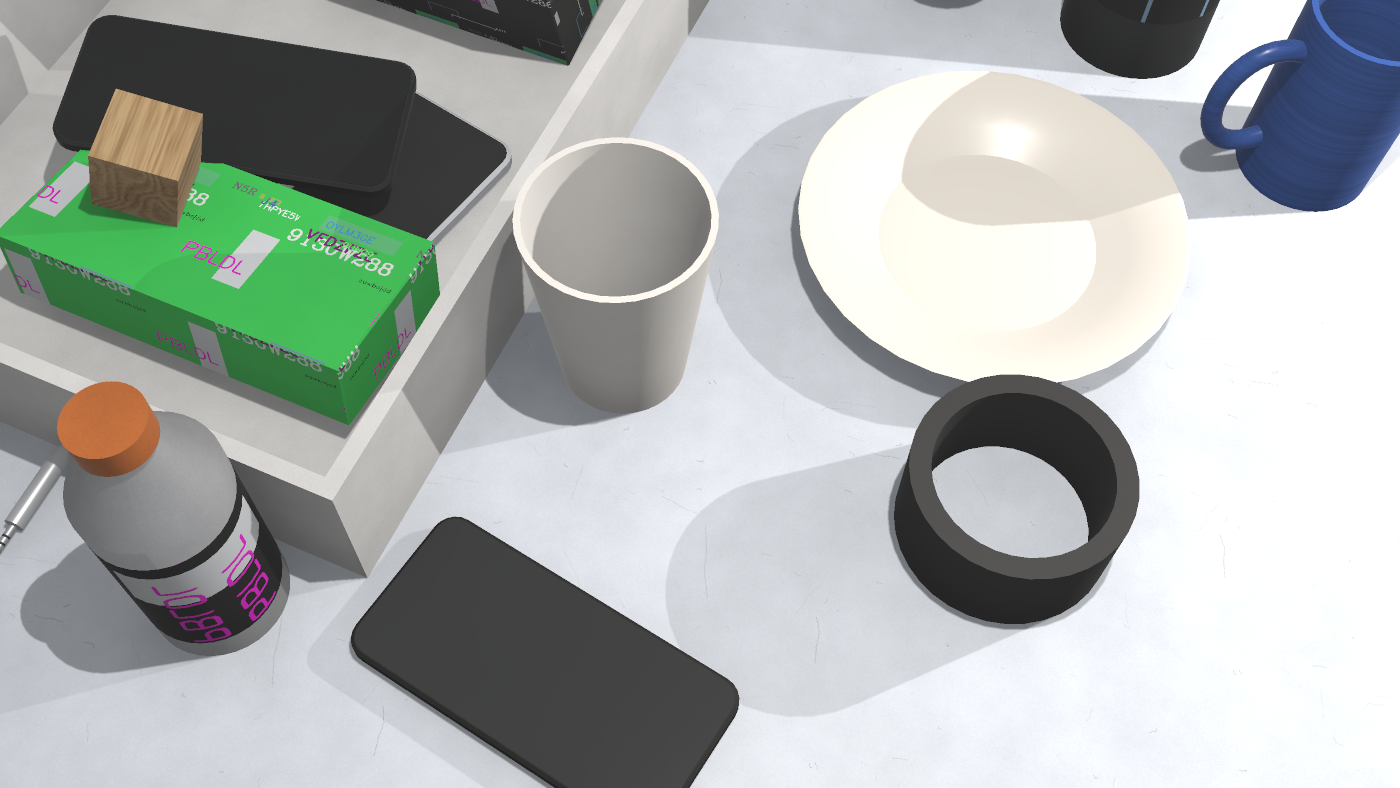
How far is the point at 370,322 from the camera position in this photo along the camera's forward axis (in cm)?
62.9

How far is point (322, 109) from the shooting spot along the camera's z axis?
2.291 ft

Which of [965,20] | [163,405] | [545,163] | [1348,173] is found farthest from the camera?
[965,20]

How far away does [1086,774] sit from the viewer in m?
0.587

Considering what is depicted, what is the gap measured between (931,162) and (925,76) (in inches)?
1.77

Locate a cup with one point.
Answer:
(617,248)

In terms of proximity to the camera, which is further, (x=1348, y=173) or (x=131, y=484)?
(x=1348, y=173)

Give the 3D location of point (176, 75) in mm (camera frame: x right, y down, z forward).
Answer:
(-249, -151, 697)

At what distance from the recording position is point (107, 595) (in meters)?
0.619

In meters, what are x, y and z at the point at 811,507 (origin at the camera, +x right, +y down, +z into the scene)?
(0.049, 0.050, 0.645)

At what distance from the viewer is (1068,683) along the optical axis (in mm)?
606

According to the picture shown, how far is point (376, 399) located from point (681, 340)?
0.428 feet

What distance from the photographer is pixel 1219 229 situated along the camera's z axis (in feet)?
2.380

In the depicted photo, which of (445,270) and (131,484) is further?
(445,270)

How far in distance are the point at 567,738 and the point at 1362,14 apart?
50.1 centimetres

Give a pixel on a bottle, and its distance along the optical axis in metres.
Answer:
[170, 520], 0.515 metres

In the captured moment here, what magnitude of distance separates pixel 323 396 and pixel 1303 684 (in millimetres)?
430

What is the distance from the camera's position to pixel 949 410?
616 millimetres

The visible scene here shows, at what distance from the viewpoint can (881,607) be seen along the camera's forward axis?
622 millimetres
